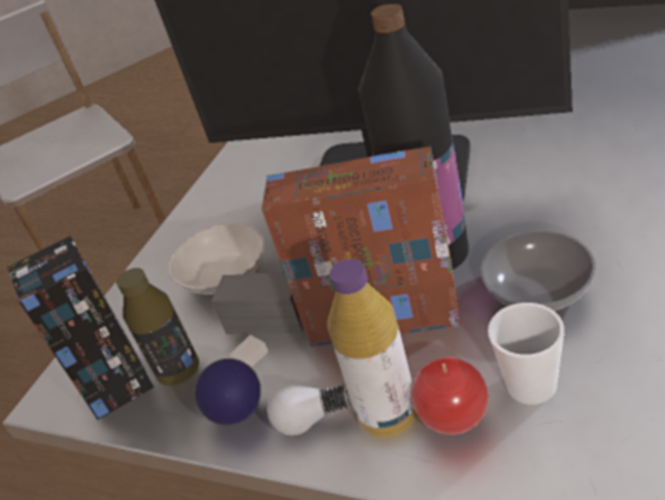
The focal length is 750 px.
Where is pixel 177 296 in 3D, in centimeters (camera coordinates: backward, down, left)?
(-96.0, 5.9, 19.6)

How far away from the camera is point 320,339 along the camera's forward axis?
83.0cm

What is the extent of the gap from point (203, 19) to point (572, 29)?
0.667 m

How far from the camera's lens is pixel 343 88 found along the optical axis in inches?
38.25

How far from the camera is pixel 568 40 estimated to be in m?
0.867

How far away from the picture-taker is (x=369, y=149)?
3.407 feet

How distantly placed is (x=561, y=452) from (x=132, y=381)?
450 mm

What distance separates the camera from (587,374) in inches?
28.57

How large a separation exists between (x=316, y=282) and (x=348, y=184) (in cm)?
11.9

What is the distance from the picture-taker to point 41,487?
6.610 feet

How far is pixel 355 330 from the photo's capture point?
64.1 cm

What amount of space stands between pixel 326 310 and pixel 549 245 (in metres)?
0.266

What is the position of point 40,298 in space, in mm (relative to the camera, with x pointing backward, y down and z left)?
(-726, 46, 279)

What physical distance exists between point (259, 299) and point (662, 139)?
0.572 m

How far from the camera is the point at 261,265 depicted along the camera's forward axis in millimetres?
970

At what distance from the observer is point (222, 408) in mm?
740

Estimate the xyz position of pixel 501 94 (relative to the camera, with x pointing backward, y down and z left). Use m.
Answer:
(-0.930, -0.195, -0.211)
